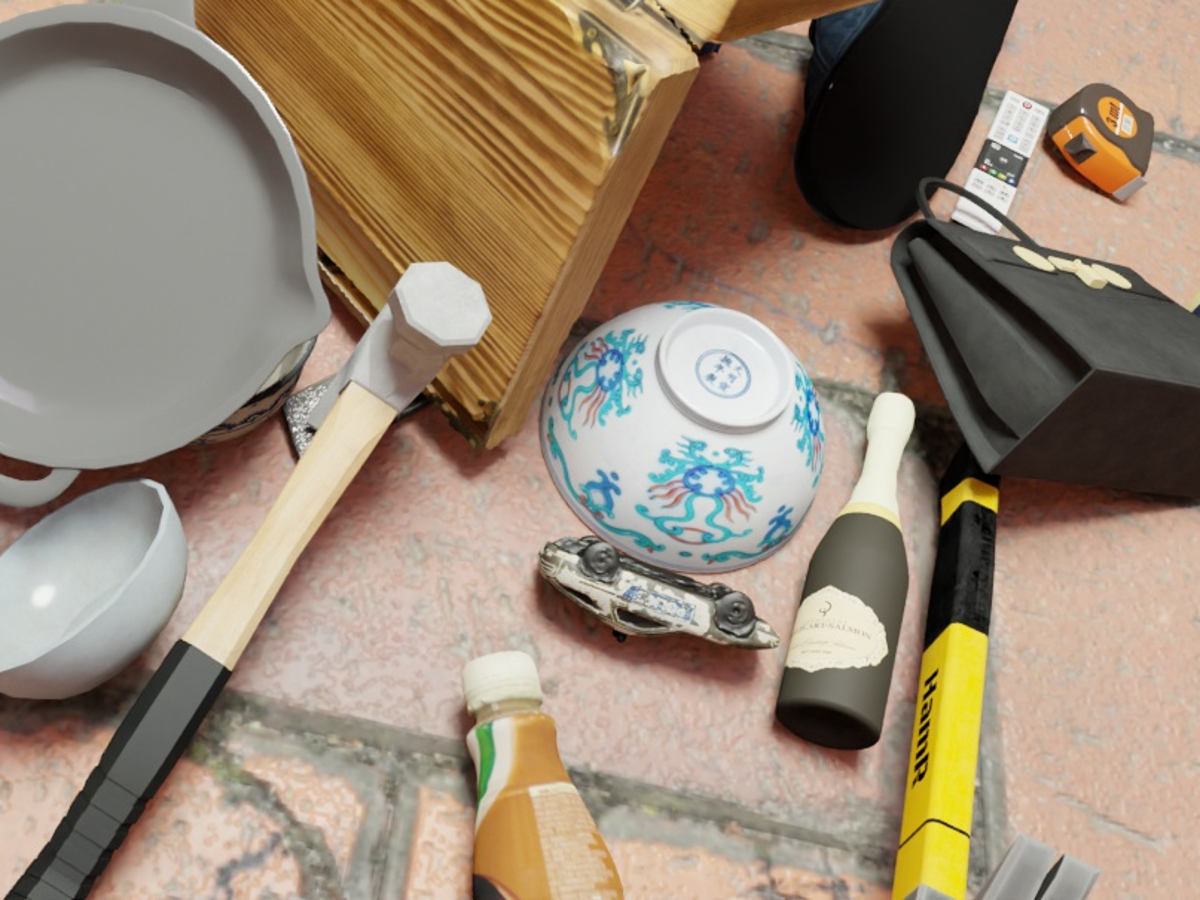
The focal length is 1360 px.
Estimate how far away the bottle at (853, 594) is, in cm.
64.6
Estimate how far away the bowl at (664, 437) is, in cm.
65.9
